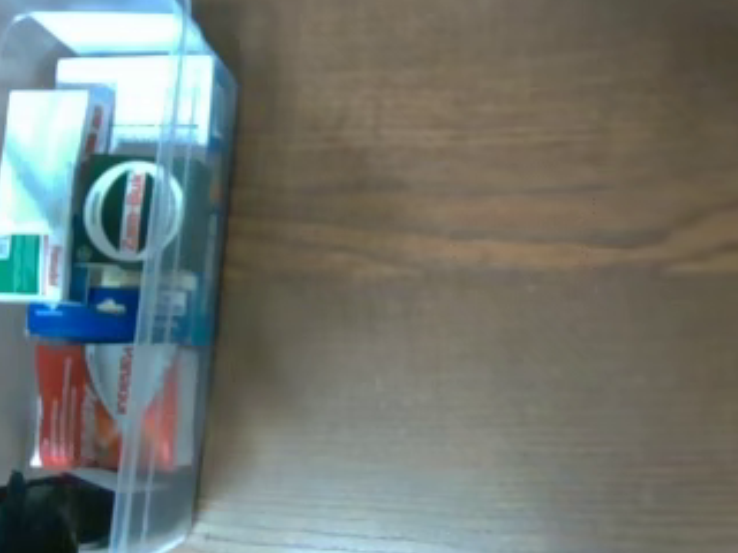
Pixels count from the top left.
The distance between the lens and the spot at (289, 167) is 46.6 cm.
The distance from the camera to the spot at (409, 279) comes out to 44.2 cm.
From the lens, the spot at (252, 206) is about 46.7 cm away.
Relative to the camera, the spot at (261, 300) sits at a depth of 45.8 cm.
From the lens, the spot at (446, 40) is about 45.7 cm away.
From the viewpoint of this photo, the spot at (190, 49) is 43.8 cm away.
